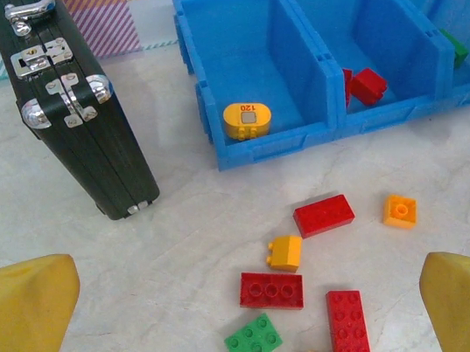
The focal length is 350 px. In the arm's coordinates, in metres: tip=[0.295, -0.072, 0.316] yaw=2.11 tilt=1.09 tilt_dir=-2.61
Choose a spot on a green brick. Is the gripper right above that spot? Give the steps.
Green brick: at (259, 334)
Where the gripper would land: below the image
Gap right in the image ≈ 0.014 m
Gap up in the image ≈ 0.020 m
Image right, in the arm's axes = (cos(yaw), sin(yaw)) = (cos(2.11), sin(2.11)) = (-0.513, 0.858)
Image up, in the arm's axes = (-sin(yaw), cos(yaw)) = (-0.858, -0.513)
Move = gap right * image right + gap up * image up = 0.014 * (-0.513, 0.858) + 0.020 * (-0.858, -0.513) = (-0.024, 0.002) m
New position = tip + move = (0.295, -0.072) + (-0.024, 0.002) = (0.271, -0.070) m
Length of the move = sqrt((-0.024)^2 + 0.002^2) = 0.024 m
Lined up (within 0.02 m)? 0.024 >= 0.02, so no
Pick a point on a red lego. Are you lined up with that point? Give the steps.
Red lego: at (263, 290)
Where the gripper would land: below the image
Gap right in the image ≈ 0.019 m
Gap up in the image ≈ 0.061 m
Image right, in the arm's axes = (cos(yaw), sin(yaw)) = (cos(2.11), sin(2.11)) = (-0.513, 0.858)
Image up, in the arm's axes = (-sin(yaw), cos(yaw)) = (-0.858, -0.513)
Move = gap right * image right + gap up * image up = 0.019 * (-0.513, 0.858) + 0.061 * (-0.858, -0.513) = (-0.062, -0.015) m
New position = tip + move = (0.295, -0.072) + (-0.062, -0.015) = (0.233, -0.087) m
Length of the move = sqrt((-0.062)^2 + (-0.015)^2) = 0.064 m
Lined up (within 0.02 m)? 0.064 >= 0.02, so no
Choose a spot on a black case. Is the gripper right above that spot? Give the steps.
Black case: at (68, 105)
Where the gripper would land: below the image
Gap right in the image ≈ -0.126 m
Gap up in the image ≈ 0.140 m
Image right, in the arm's axes = (cos(yaw), sin(yaw)) = (cos(2.11), sin(2.11)) = (-0.513, 0.858)
Image up, in the arm's axes = (-sin(yaw), cos(yaw)) = (-0.858, -0.513)
Move = gap right * image right + gap up * image up = -0.126 * (-0.513, 0.858) + 0.140 * (-0.858, -0.513) = (-0.055, -0.180) m
New position = tip + move = (0.295, -0.072) + (-0.055, -0.180) = (0.240, -0.252) m
Length of the move = sqrt((-0.055)^2 + (-0.180)^2) = 0.188 m
Lined up (within 0.02 m)? 0.188 >= 0.02, so no
